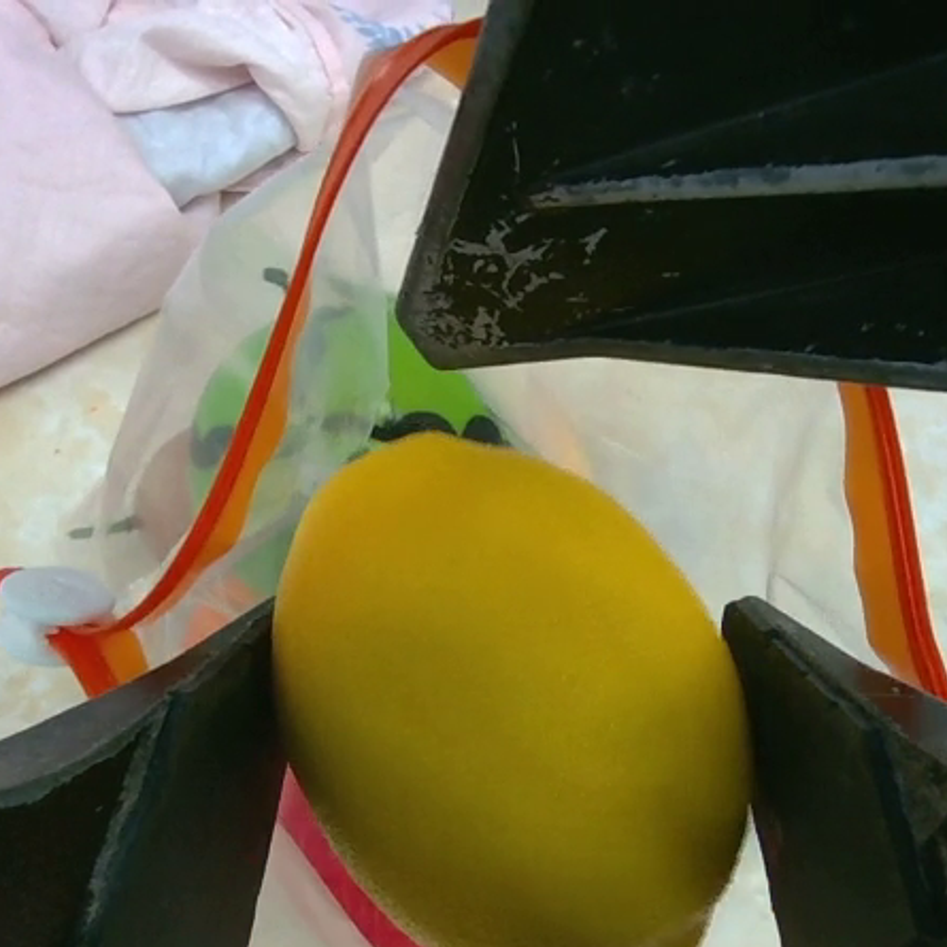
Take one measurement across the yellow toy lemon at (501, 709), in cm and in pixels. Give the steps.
True size ≈ 6.7 cm
Opposite edges: (286, 729), (739, 687)
Size in pixels = √((739 − 286)² + (729 − 687)²) = 455 px
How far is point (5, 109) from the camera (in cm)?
31.5
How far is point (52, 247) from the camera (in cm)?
31.7
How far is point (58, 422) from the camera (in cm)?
34.0
